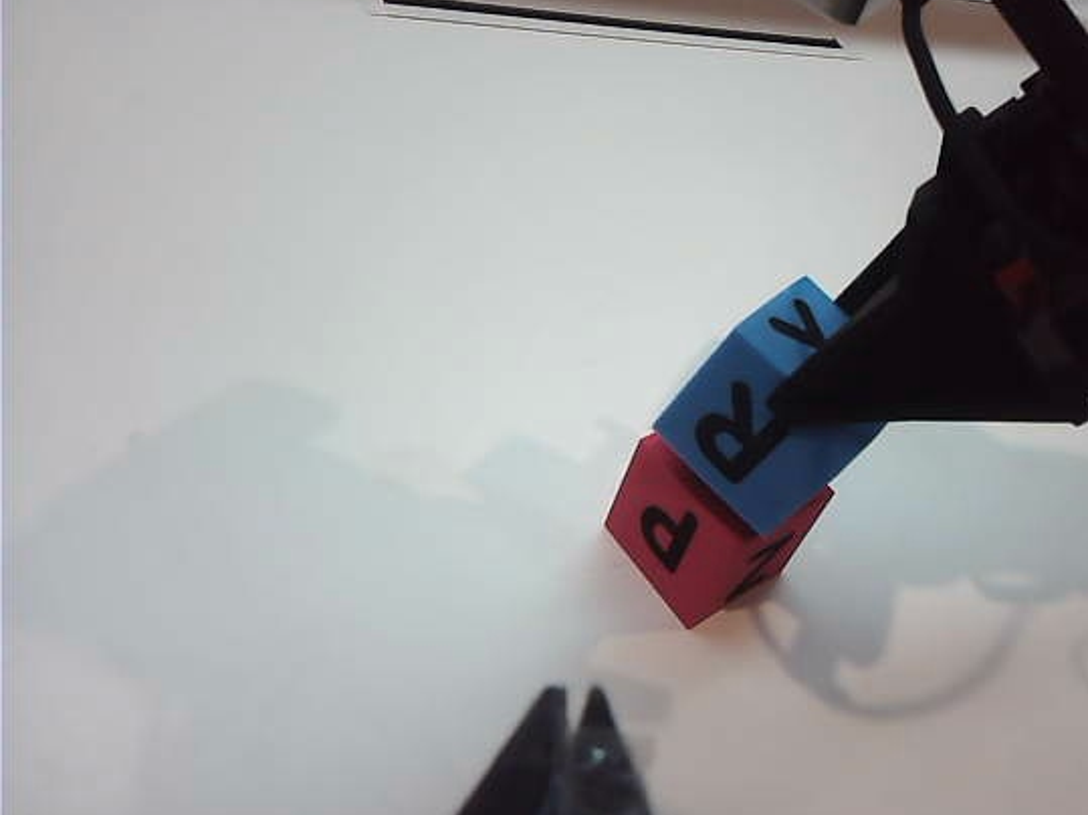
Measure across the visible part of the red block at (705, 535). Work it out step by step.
Real span ~ 6.9 cm
Endpoints: (617, 498), (783, 568)
Apparent span = sqrt((783 - 617)**2 + (568 - 498)**2) = 180 px
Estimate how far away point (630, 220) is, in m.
0.511
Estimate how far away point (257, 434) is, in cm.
33.8
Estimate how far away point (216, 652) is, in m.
0.277
